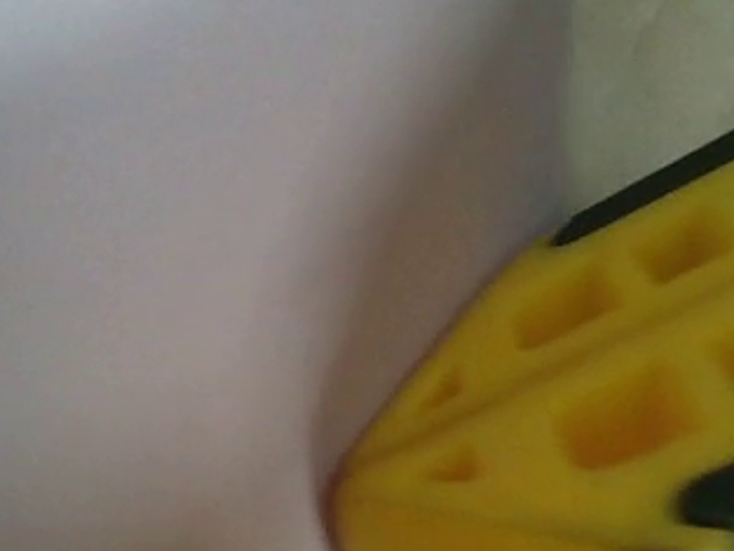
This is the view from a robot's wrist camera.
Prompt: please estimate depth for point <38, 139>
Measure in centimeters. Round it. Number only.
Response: 7

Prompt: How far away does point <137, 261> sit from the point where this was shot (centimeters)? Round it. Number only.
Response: 7

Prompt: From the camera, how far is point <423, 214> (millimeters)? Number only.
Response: 99

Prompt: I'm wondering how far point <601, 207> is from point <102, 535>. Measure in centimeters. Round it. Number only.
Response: 6

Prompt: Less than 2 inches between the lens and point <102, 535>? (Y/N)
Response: N.

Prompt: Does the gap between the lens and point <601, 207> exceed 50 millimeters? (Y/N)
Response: Y.

